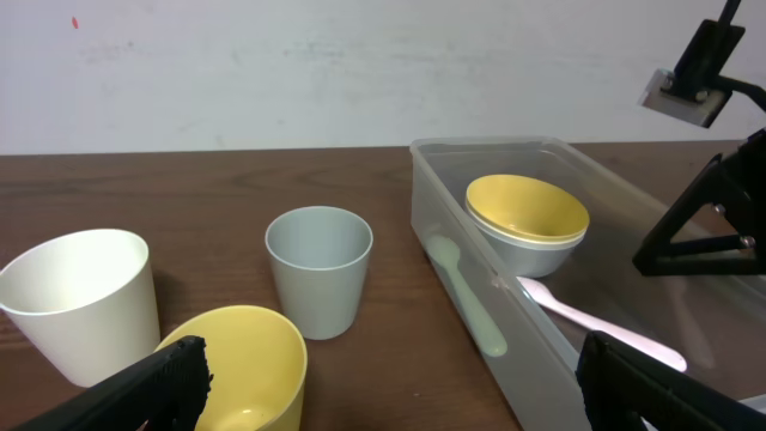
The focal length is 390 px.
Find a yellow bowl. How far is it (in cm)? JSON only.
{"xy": [522, 205], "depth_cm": 42.0}
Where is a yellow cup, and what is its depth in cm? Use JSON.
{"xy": [256, 357], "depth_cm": 23.3}
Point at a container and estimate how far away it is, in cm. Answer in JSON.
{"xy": [700, 313], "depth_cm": 29.8}
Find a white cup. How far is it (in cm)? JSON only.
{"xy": [104, 327], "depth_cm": 22.7}
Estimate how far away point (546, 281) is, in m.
0.384
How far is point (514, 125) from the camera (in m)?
0.660
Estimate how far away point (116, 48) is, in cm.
47.3
